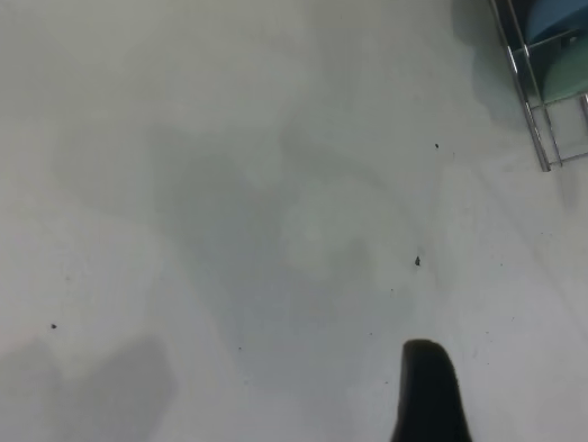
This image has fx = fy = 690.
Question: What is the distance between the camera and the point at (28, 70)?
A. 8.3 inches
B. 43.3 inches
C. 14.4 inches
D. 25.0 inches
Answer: A.

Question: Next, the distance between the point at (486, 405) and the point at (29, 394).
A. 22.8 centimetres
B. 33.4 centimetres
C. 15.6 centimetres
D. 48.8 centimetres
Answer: A.

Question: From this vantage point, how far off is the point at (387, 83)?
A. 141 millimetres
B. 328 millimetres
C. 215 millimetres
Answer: B.

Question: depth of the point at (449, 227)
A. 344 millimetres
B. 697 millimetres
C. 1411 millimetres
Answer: A.

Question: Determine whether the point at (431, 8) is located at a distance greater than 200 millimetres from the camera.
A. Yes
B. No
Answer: A.

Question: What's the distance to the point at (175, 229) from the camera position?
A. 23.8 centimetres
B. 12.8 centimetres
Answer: A.

